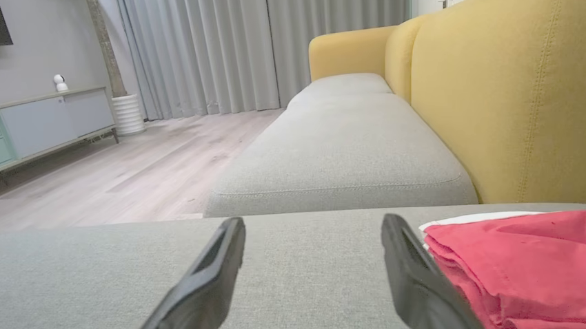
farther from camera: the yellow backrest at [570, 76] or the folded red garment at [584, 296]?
yellow backrest
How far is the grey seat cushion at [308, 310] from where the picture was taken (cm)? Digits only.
27.5
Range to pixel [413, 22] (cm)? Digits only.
173.3
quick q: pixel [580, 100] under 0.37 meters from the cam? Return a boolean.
False
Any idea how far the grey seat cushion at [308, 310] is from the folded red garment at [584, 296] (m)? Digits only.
0.190
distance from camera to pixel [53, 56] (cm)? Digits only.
301.9
